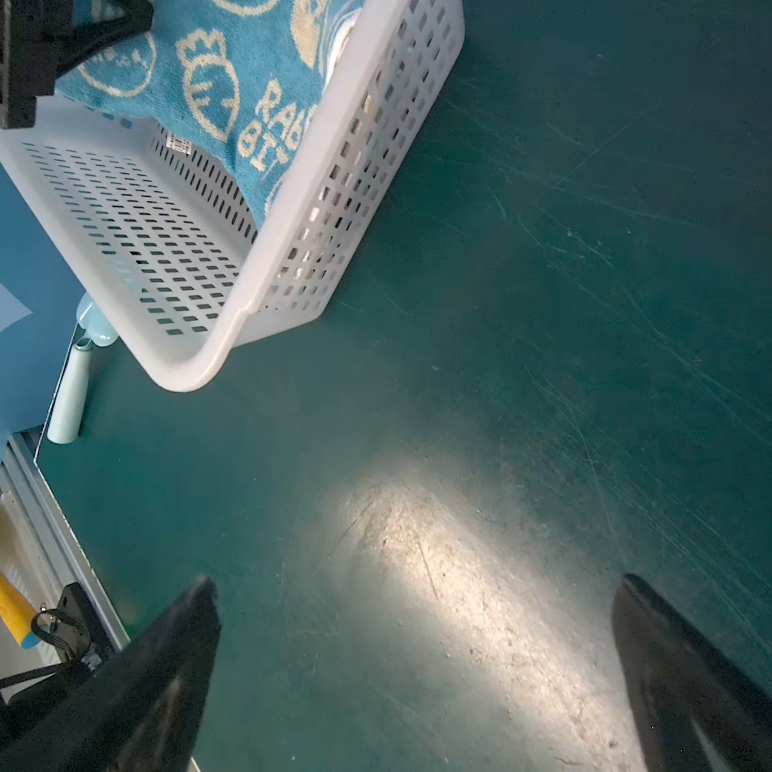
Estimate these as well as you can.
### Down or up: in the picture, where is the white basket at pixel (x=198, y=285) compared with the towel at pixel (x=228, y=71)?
down

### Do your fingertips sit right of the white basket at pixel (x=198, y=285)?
Yes

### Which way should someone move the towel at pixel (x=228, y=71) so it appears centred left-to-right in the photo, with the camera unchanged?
right

